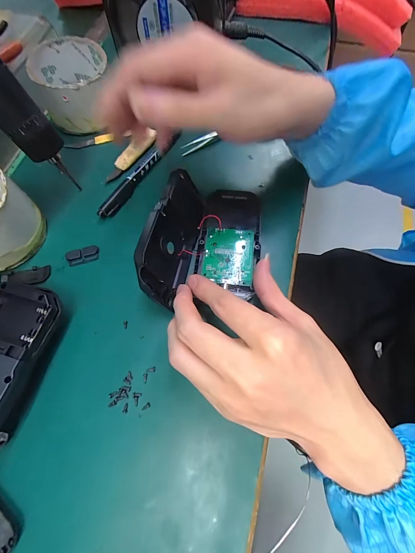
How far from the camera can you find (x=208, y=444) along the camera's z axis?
0.19 m

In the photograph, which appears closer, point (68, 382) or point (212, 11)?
point (68, 382)

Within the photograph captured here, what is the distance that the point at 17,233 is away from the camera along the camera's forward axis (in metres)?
0.23

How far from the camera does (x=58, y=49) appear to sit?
0.29 metres

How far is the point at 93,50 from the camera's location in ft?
0.95

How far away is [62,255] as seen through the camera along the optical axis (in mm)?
251

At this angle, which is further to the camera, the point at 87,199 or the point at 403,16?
the point at 403,16

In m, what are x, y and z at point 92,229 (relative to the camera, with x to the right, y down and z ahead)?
(-0.114, -0.047, 0.262)

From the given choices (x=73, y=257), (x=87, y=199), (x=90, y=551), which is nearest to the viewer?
(x=90, y=551)

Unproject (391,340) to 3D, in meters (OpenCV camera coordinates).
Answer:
(0.236, 0.082, 0.340)

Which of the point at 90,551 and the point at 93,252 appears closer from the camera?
the point at 90,551

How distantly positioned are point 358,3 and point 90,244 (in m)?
0.49

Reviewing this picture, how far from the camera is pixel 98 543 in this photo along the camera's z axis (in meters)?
0.17

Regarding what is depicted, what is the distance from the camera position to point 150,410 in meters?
0.20

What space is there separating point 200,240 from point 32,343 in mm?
153

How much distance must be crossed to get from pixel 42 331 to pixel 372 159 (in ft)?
1.02

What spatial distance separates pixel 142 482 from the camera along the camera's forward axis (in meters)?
0.18

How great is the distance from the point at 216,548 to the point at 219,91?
29.7cm

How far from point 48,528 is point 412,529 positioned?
0.748 ft

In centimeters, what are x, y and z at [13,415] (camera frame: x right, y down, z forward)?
(-14.1, 10.1, 19.3)

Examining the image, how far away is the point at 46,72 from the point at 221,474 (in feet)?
1.40

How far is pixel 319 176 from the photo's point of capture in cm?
24.7

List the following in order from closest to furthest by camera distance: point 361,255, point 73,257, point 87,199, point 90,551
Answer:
1. point 90,551
2. point 73,257
3. point 87,199
4. point 361,255
